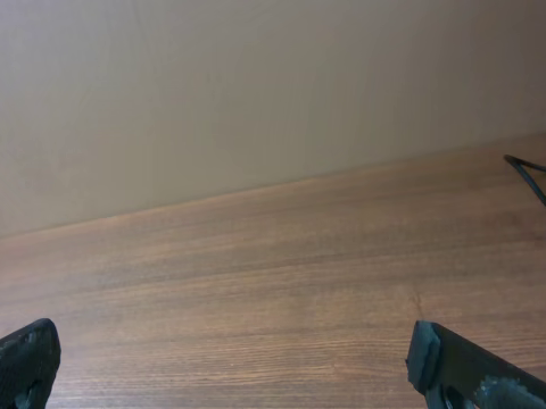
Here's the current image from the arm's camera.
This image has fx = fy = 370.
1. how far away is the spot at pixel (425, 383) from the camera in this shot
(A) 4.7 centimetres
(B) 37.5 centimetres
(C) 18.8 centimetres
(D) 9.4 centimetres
D
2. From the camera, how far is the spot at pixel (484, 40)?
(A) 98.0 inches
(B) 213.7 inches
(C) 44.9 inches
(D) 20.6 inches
D
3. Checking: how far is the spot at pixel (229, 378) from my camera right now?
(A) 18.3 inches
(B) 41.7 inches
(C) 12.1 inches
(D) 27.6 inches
C
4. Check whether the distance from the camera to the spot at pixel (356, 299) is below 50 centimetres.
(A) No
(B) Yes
B
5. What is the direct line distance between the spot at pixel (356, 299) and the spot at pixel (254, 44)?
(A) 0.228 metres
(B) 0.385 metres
B
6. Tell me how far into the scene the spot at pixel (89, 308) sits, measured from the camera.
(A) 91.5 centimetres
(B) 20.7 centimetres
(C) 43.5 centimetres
C
